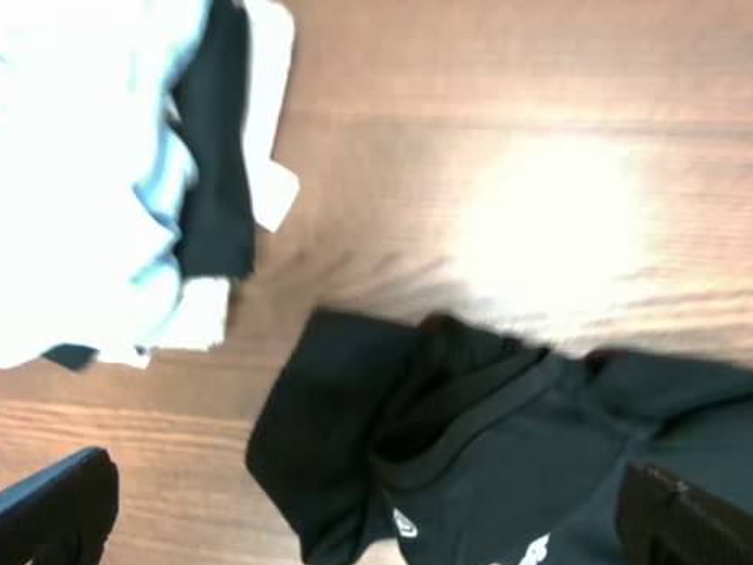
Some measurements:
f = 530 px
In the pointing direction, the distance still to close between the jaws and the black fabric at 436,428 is 198 millimetres.
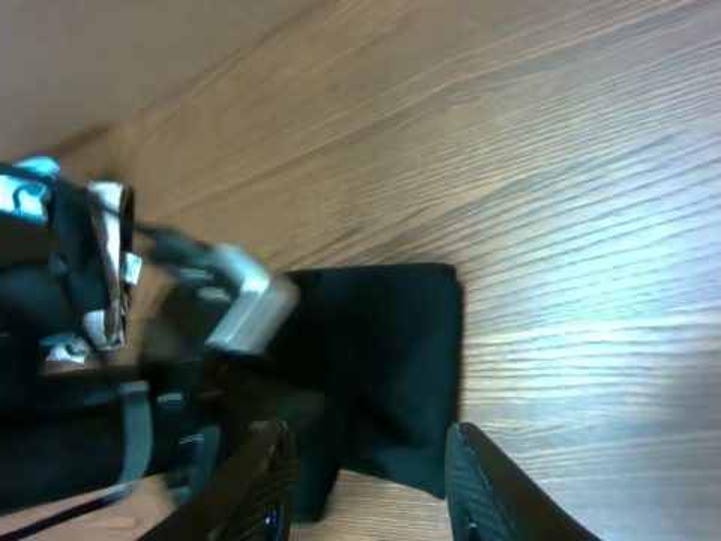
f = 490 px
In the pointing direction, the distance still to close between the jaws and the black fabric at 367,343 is 303 millimetres.
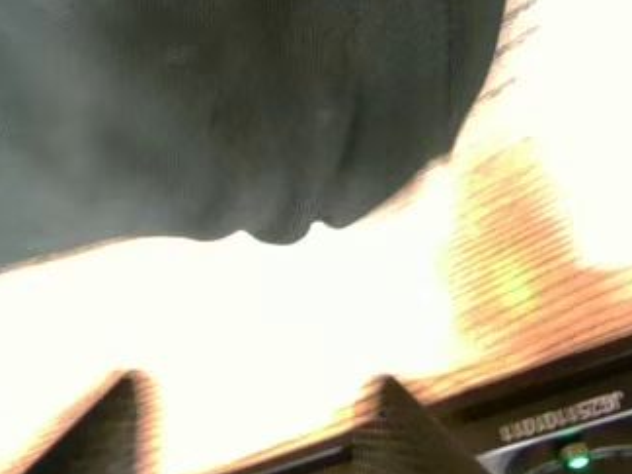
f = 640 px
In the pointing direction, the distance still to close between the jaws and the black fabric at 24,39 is 80 millimetres.
